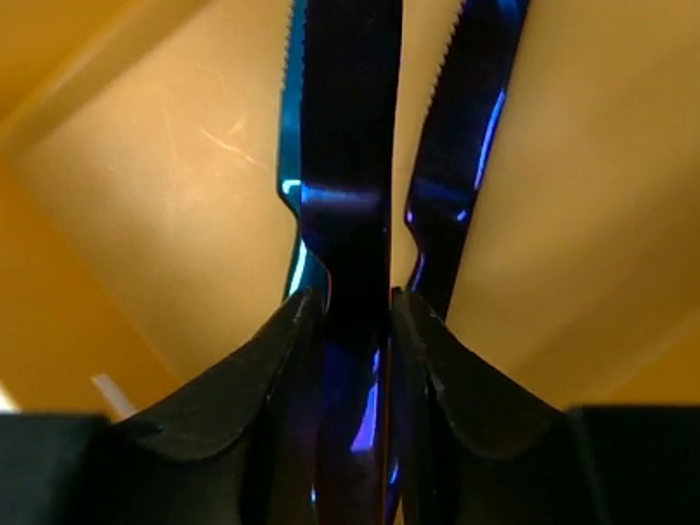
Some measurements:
Prompt: So how far away from us is the surface at (148, 51) in this picture?
Response: 20.2 cm

Prompt: Tell me the distance between the surface at (562, 136) and the surface at (167, 357).
Response: 13.4 cm

Prompt: If I'm looking through this camera, how far away is the surface at (518, 388)?
Response: 8.8 cm

Prompt: quick q: the surface at (113, 191) under 10 cm from the cam?
Response: No

Prompt: Work out how far the surface at (562, 136) is from the camera's viewpoint.
Response: 18.9 cm

Prompt: The surface at (12, 71) is how far from the surface at (113, 191)?
Response: 4.4 cm

